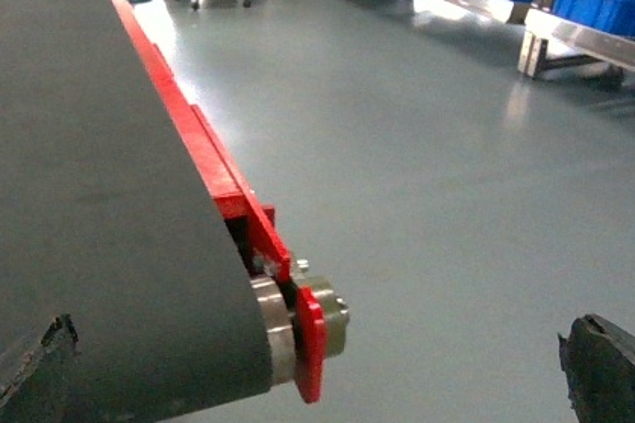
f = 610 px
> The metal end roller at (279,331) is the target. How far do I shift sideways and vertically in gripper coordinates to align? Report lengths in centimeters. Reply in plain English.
The sideways and vertical offset from the gripper's axis to the metal end roller at (279,331) is 0.3 cm right and 23.4 cm down.
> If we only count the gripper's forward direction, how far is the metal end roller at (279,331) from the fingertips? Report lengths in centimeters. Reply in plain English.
The along-axis distance from the fingertips to the metal end roller at (279,331) works out to 25.5 cm.
